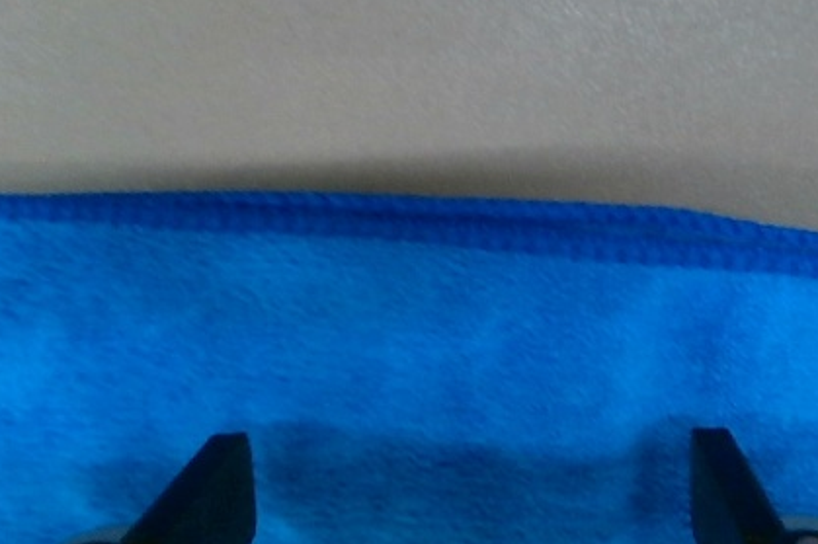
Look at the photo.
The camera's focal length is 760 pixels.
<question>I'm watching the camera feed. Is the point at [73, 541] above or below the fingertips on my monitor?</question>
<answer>Below</answer>
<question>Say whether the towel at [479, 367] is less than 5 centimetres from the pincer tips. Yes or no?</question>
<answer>Yes</answer>
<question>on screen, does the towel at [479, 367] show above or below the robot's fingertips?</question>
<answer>Above</answer>
